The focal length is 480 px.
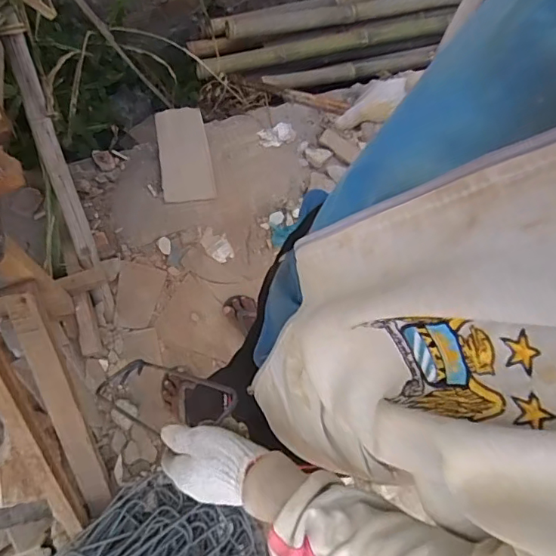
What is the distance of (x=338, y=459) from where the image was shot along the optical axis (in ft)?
1.666

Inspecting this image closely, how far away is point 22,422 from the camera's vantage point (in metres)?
0.811

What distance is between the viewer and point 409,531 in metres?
0.407

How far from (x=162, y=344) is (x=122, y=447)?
27.7cm

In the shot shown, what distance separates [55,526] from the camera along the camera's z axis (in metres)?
1.127

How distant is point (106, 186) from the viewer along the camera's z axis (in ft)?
4.449

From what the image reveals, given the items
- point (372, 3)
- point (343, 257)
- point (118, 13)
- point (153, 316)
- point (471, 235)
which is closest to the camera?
point (471, 235)

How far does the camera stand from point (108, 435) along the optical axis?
1219 mm

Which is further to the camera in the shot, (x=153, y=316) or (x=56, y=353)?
(x=153, y=316)

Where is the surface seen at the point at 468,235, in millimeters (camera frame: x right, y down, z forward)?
(66, -17, 186)

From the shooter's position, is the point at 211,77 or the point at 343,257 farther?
the point at 211,77

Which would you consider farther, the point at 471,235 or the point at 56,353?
the point at 56,353

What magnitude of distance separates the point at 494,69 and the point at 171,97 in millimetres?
1864

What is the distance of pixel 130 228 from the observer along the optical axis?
136.5 centimetres

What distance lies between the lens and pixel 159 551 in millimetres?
1075

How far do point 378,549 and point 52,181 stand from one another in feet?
3.562

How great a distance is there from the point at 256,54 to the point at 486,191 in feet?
5.618

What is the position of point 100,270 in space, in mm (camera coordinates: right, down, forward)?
(-474, -21, 1212)

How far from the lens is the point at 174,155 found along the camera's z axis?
1430mm

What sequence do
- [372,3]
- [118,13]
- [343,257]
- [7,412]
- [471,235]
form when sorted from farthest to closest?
[372,3]
[118,13]
[7,412]
[343,257]
[471,235]

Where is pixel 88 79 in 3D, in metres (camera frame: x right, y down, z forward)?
(-0.724, -0.755, 1.648)

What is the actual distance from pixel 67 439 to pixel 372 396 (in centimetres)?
97.7

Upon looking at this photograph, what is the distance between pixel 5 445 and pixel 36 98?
795mm
